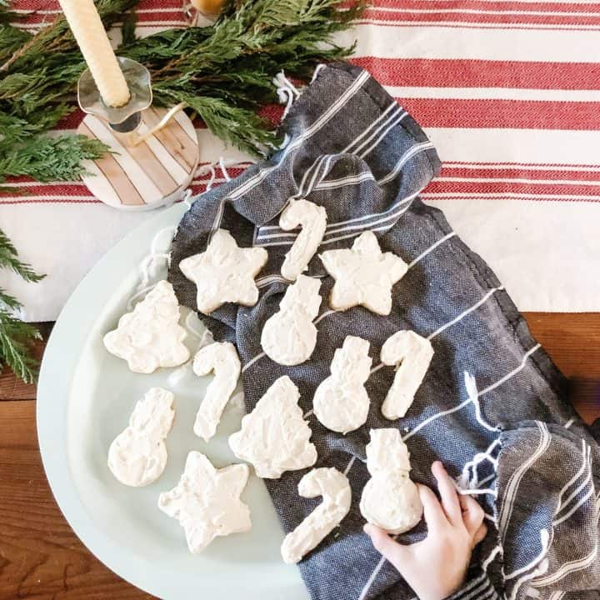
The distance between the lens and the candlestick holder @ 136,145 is 0.905 meters.
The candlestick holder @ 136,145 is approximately 0.098 meters in width.
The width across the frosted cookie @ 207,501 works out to 0.069 meters.
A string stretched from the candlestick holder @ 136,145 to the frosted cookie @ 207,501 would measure 0.307 meters.
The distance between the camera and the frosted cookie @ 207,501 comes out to 0.822 meters.
